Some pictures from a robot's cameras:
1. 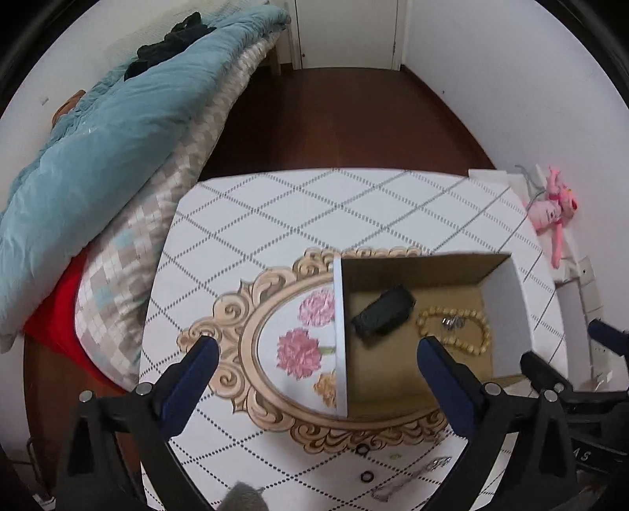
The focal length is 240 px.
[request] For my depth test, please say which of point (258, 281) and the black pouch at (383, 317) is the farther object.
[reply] Comparing how far point (258, 281) and the black pouch at (383, 317) are from the camera, the farther is point (258, 281).
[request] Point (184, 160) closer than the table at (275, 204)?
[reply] No
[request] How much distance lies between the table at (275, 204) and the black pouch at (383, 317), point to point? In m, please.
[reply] A string stretched from the table at (275, 204) to the black pouch at (383, 317) would measure 0.192 m.
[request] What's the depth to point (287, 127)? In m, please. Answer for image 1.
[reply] Point (287, 127) lies at roughly 1.062 m from the camera.
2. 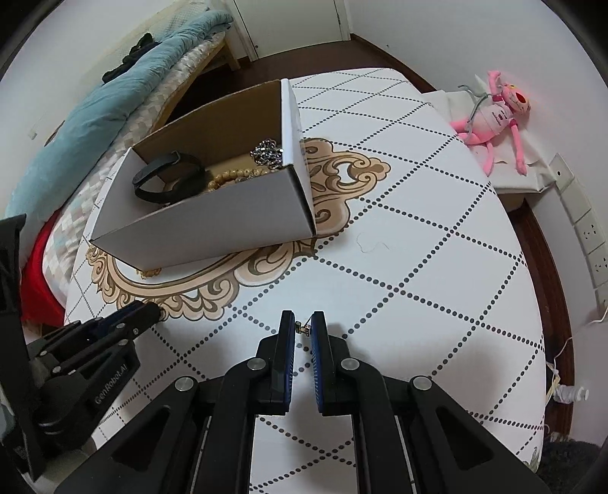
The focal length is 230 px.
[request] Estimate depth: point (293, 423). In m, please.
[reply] The camera sees point (293, 423) at a depth of 0.116 m.
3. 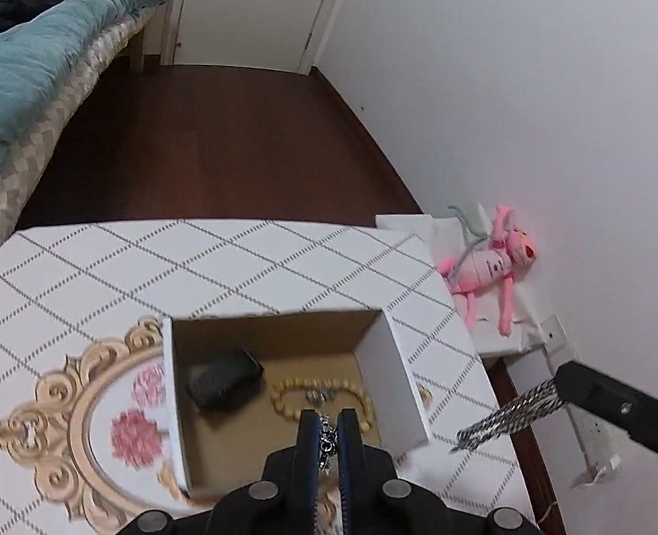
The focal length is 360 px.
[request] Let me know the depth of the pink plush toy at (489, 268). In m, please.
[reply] In camera coordinates, the pink plush toy at (489, 268) has a depth of 0.800 m.
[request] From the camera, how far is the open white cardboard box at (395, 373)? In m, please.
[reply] In this image, the depth of the open white cardboard box at (395, 373) is roughly 0.269 m.
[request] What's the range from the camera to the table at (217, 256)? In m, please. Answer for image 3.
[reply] Relative to the camera, the table at (217, 256) sits at a depth of 0.360 m.
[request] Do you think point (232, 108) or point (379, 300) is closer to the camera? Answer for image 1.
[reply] Of point (232, 108) and point (379, 300), the shallower in depth is point (379, 300).
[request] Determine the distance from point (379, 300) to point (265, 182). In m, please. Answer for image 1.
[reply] Point (379, 300) and point (265, 182) sit about 0.224 m from each other.
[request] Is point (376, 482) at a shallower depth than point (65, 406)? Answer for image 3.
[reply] Yes
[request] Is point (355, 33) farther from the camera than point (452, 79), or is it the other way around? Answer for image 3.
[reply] When point (355, 33) and point (452, 79) are compared by camera distance, the farther is point (355, 33).
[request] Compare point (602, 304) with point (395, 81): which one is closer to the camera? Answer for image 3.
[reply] Comparing point (602, 304) and point (395, 81), the smaller distance from the camera belongs to point (602, 304).
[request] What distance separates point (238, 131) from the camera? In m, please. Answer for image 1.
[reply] The depth of point (238, 131) is 1.078 m.
